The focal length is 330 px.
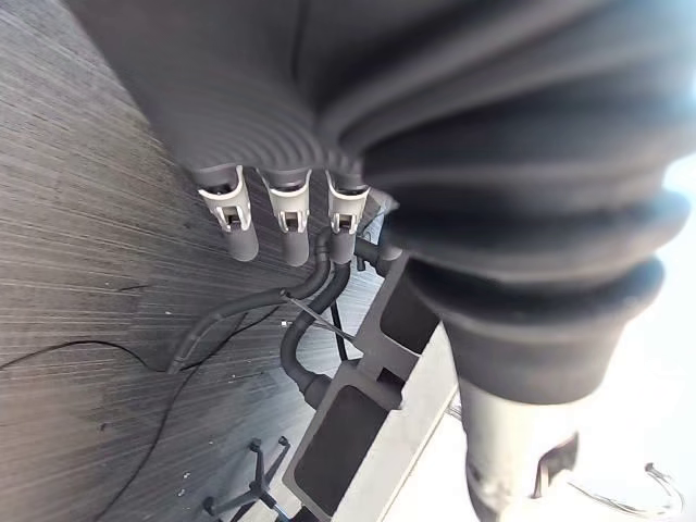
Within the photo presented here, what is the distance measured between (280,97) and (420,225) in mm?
35

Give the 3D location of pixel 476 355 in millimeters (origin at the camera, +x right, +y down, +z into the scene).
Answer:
(25, 17, 68)

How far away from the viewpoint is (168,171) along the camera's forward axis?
30.74 inches

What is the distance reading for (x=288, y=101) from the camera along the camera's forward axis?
2.40 inches

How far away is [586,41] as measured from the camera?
3.5 centimetres

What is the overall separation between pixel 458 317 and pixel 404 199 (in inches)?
1.02

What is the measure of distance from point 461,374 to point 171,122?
9.0 centimetres

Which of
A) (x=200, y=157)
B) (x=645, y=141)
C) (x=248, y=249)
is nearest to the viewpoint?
(x=645, y=141)

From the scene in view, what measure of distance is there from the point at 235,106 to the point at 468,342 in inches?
2.65

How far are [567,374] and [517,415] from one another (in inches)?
0.63

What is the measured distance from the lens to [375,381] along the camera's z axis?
18.68 inches

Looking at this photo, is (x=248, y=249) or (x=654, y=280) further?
(x=248, y=249)

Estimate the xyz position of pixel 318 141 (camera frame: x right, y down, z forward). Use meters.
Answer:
(-0.009, -0.028, 0.072)

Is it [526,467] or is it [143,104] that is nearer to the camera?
[143,104]

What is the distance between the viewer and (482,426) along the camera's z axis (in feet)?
0.257

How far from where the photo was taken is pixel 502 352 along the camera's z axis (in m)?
0.064

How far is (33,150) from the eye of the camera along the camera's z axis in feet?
1.880

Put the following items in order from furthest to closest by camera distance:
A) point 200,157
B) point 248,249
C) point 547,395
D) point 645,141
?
point 248,249
point 200,157
point 547,395
point 645,141

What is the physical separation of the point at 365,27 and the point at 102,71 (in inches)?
31.90

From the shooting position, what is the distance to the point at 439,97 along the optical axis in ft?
0.156

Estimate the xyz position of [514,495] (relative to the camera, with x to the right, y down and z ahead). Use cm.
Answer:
(5.6, 8.0, 11.6)

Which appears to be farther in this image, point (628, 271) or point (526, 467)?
point (526, 467)

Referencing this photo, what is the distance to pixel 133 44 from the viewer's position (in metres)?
0.054
